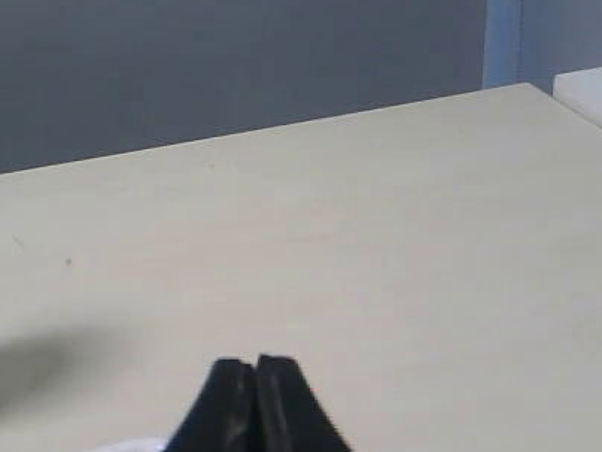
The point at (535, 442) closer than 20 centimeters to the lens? no
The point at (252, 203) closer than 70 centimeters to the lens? yes
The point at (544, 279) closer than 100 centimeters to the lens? yes
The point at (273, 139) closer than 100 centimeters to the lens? yes
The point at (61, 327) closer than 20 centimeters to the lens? no
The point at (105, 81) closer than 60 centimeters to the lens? no
